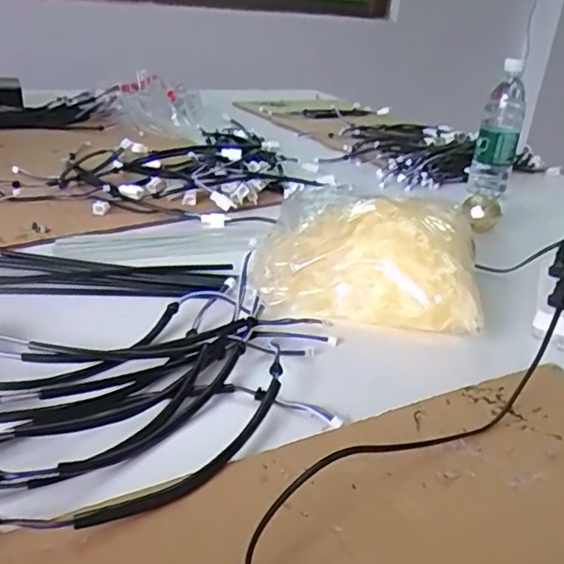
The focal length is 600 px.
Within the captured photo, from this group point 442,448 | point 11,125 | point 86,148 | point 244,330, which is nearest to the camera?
point 442,448

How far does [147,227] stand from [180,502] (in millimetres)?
478

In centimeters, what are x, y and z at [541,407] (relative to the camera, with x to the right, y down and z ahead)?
(21.8, 10.5, 50.2)

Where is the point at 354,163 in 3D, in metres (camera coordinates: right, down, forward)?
(0.143, -0.232, 1.171)

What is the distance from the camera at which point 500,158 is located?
1.026 metres

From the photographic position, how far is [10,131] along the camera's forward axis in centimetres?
120.0

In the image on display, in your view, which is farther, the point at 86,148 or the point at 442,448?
the point at 86,148

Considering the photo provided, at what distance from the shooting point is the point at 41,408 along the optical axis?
17.05 inches

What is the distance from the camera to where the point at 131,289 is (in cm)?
62.9

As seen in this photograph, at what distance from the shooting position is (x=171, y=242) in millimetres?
756

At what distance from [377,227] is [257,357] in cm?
19.9

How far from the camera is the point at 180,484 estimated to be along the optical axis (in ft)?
1.255

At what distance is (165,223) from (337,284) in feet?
0.996

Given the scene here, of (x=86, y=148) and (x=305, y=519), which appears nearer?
(x=305, y=519)

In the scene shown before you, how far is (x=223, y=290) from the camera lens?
0.602m

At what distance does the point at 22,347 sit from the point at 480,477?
372 mm

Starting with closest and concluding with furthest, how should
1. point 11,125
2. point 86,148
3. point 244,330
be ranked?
point 244,330 → point 86,148 → point 11,125

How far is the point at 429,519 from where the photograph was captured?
0.381 metres

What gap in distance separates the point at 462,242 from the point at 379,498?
0.338 metres

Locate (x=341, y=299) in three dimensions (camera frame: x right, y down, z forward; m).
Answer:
(0.060, 0.017, 0.605)

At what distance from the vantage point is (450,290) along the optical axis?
0.576m

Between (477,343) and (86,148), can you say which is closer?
(477,343)

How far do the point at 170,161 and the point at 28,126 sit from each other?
453 mm
